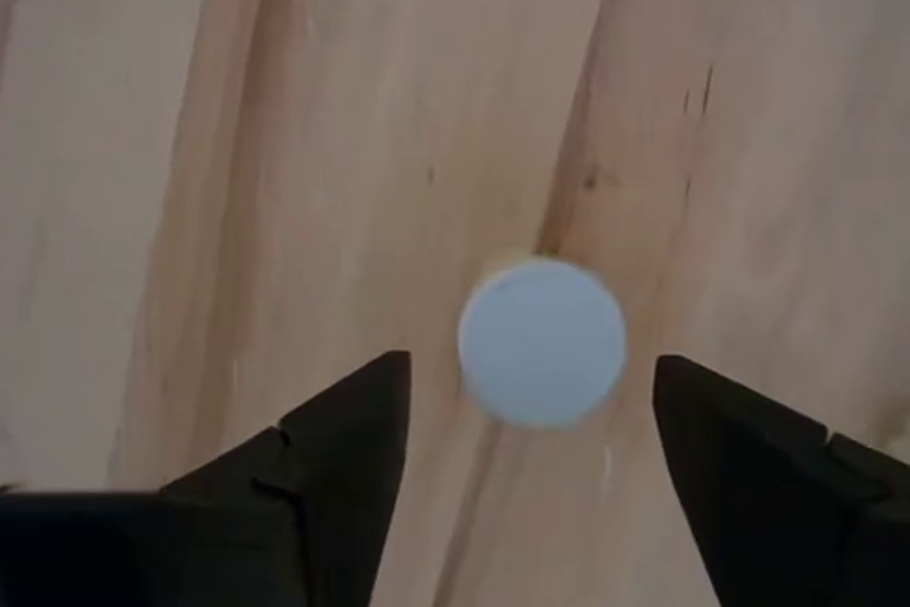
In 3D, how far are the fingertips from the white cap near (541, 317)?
0.5 inches

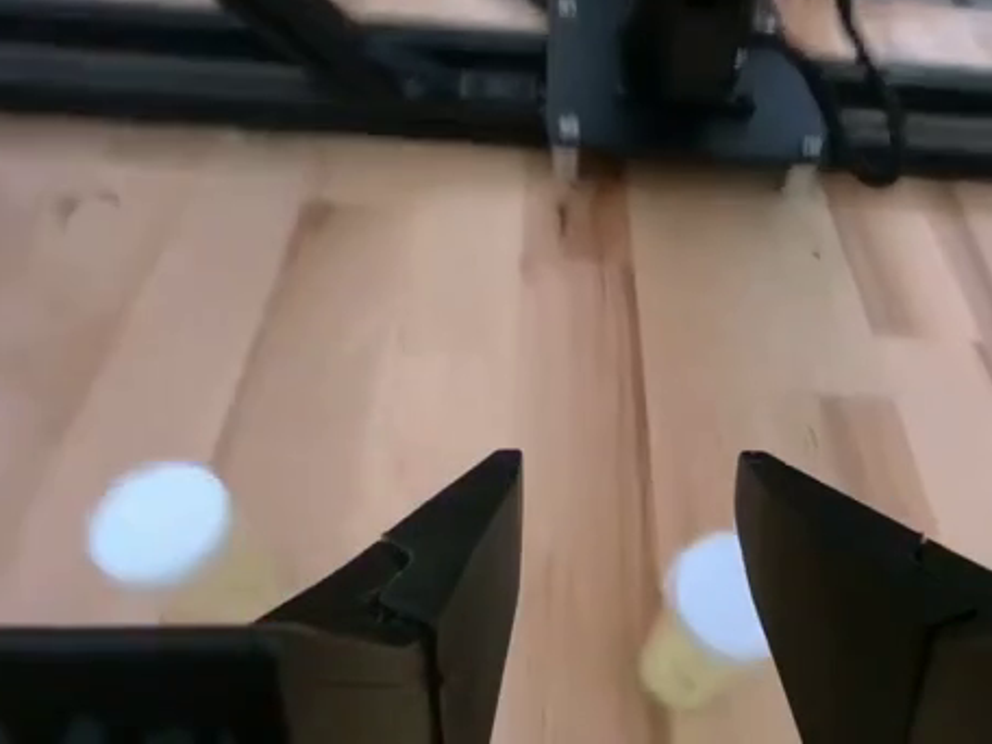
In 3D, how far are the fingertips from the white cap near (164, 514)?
4.3 inches

